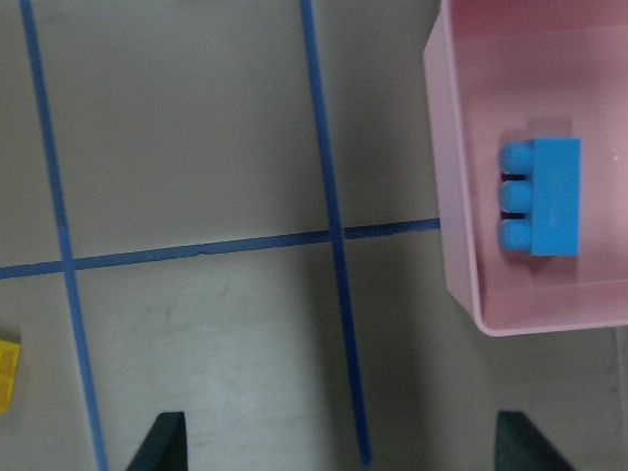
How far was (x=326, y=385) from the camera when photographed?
0.472 meters

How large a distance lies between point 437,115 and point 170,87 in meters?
0.232

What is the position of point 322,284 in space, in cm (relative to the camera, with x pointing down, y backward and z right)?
(4.5, -46.4, 0.8)

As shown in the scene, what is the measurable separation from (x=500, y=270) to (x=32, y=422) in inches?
18.01

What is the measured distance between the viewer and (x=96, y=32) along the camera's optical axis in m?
0.441

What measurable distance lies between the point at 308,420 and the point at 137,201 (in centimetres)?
25.6

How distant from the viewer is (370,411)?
474mm

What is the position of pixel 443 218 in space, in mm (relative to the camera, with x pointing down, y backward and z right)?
(-15, -443, 113)

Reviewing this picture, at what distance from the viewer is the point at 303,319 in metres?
0.466

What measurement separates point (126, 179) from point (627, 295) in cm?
45.0

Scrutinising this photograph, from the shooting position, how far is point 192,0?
441mm

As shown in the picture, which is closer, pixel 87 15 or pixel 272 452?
pixel 87 15

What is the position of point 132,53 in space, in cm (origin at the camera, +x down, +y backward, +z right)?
(-16.0, -44.3, -15.9)

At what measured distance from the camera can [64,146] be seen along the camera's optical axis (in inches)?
17.67

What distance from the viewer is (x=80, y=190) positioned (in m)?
0.452

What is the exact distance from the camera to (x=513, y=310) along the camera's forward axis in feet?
1.388

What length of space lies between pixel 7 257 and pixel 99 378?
0.139 meters

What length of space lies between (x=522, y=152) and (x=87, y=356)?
42.4 cm

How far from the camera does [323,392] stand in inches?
18.59
